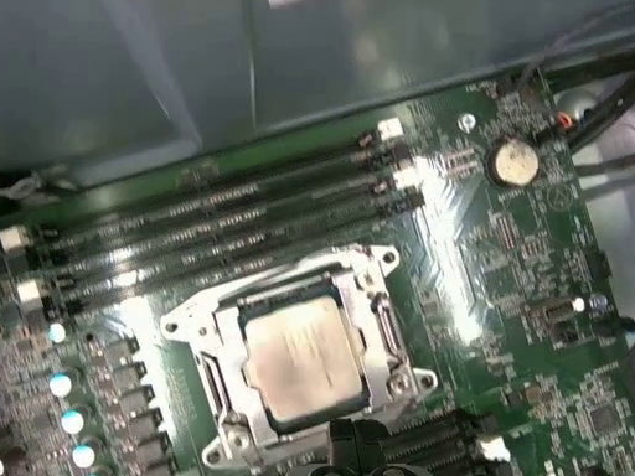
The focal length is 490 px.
- Grasp planning: width of the coin battery at (512, 161)?
1. 0.042 m
2. 0.022 m
3. 0.077 m
- 2
- How far away does the cpu cover at (301, 283) sit from the point where this was shot?
1. 0.202 m
2. 0.094 m
- 1
- Checking: how far is the coin battery at (512, 161) from my camera right now?
1. 0.141 m
2. 0.323 m
3. 0.488 m
4. 0.213 m
- 4
